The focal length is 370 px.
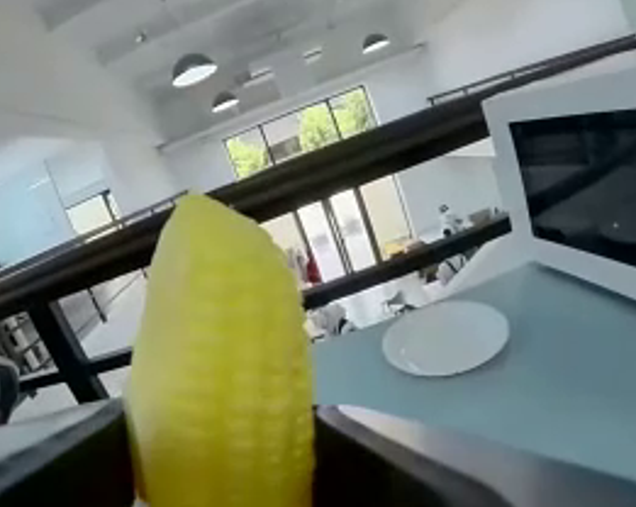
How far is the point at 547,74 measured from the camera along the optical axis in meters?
0.59

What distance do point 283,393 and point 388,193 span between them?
311.02 inches

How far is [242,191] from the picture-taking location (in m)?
0.56

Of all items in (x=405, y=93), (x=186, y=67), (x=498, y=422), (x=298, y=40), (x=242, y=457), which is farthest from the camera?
(x=405, y=93)

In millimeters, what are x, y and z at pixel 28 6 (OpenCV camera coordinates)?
(-2933, -2633, 2603)

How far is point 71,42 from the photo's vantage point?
359.4 cm

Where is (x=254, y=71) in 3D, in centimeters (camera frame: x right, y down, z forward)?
(-100.8, -315.8, 590.6)

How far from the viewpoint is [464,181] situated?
7745 mm

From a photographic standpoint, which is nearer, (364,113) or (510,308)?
(510,308)

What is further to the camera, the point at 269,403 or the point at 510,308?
the point at 510,308

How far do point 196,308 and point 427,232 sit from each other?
26.461 feet

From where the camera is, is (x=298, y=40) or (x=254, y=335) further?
(x=298, y=40)

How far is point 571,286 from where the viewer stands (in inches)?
18.21

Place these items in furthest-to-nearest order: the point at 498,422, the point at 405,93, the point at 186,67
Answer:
the point at 405,93
the point at 186,67
the point at 498,422

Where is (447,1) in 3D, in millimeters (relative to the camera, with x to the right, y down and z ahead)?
(2340, -4106, 5446)

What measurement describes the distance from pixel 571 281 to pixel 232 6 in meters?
5.58

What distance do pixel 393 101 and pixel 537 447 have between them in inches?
296.69

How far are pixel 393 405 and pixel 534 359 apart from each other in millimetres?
154

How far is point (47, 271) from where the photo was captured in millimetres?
551

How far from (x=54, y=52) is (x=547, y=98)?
492.3 centimetres

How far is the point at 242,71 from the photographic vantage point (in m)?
5.89

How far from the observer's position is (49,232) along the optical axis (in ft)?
14.28

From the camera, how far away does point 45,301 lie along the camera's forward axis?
1.859 ft
